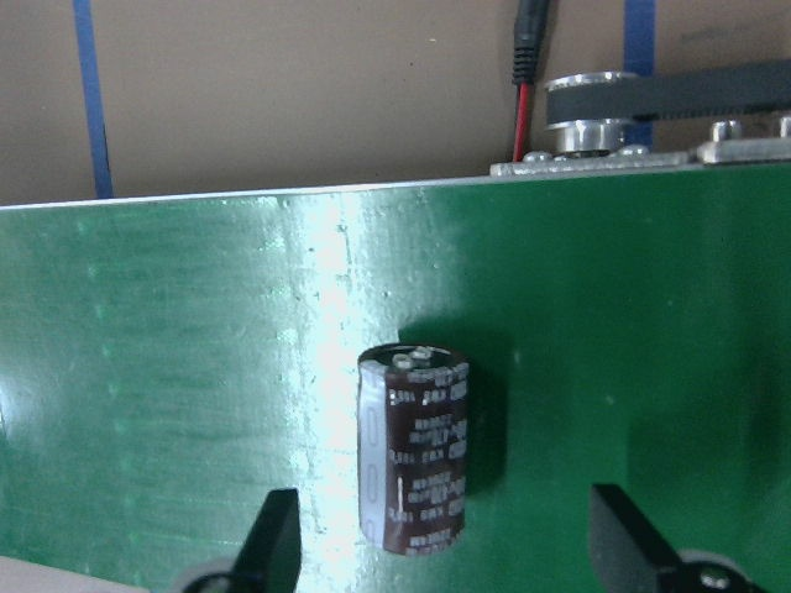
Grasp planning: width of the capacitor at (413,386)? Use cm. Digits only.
2.9
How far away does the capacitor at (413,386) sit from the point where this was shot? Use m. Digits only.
0.145
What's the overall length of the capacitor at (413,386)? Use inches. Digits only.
2.2
